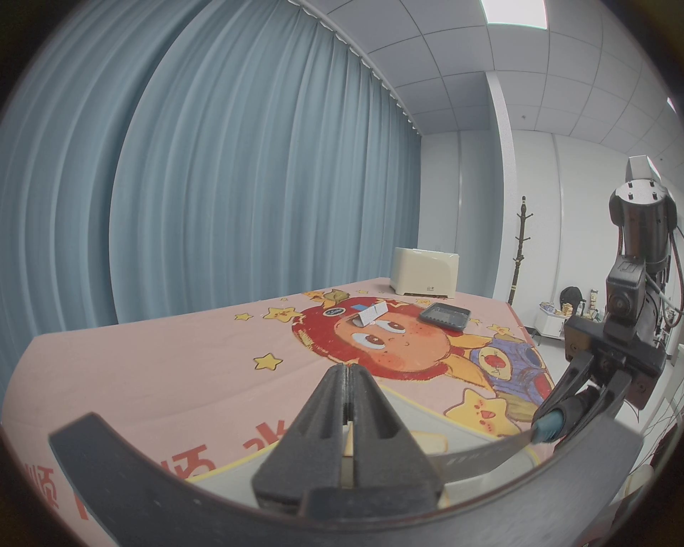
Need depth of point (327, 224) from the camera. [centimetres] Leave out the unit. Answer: 127.0
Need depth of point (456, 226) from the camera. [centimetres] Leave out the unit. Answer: 239.7
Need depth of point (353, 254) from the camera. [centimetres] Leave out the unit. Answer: 154.2
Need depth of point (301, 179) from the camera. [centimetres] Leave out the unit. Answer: 103.9
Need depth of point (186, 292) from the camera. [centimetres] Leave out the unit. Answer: 68.4
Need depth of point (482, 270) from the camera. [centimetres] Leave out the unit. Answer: 219.8
